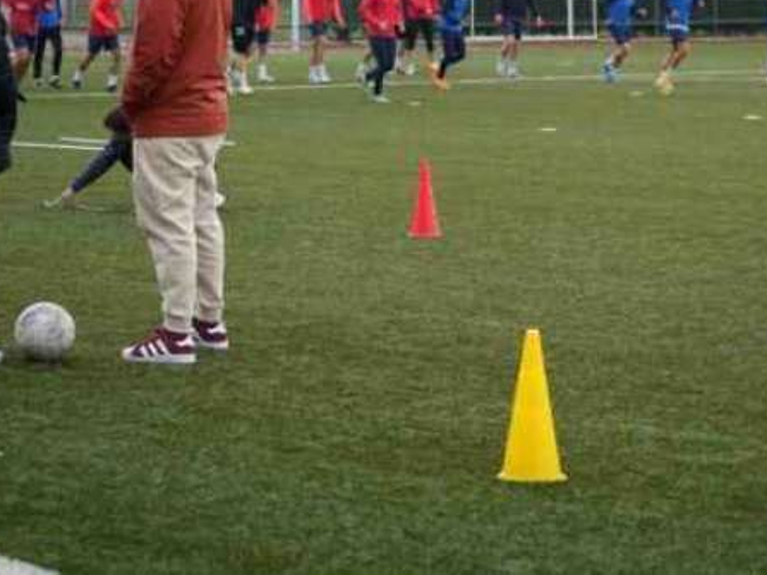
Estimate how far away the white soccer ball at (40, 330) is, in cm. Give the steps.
Edge pixels: (12, 330), (76, 330)
Real size ≈ 27.5 cm
Apparent size = 76 − 12 = 64 px
Focal length ≈ 1950 px
Depth = focal length × real size / apparent size = 1950 × 27.5 / 64 = 837.9 cm
